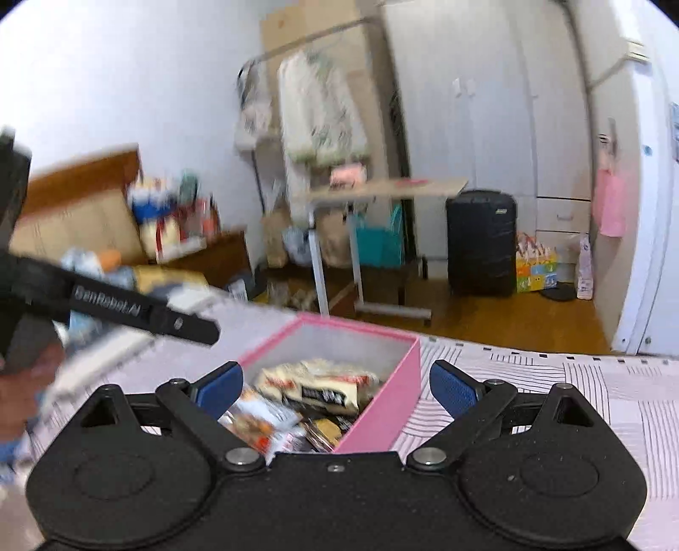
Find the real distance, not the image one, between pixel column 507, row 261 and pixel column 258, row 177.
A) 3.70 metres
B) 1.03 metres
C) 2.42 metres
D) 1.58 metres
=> D
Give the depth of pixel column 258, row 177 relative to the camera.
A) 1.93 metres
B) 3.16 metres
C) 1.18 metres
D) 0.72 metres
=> A
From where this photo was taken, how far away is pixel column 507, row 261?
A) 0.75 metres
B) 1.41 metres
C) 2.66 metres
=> B
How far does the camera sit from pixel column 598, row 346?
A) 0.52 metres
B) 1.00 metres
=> B
